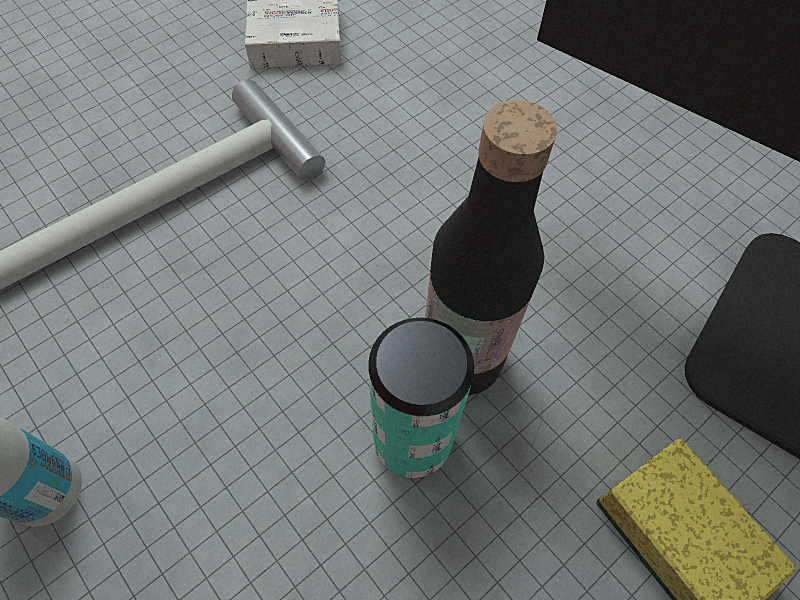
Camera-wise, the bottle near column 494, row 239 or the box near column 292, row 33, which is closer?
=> bottle
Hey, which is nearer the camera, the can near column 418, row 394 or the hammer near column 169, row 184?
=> can
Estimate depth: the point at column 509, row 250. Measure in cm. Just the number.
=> 30.3
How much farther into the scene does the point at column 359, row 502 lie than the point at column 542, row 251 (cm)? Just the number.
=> 7.7
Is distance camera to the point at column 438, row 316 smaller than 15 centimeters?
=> No
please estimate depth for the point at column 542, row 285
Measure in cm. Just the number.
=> 48.9
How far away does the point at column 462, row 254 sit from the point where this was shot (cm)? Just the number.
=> 31.2
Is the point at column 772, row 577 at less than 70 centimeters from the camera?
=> Yes
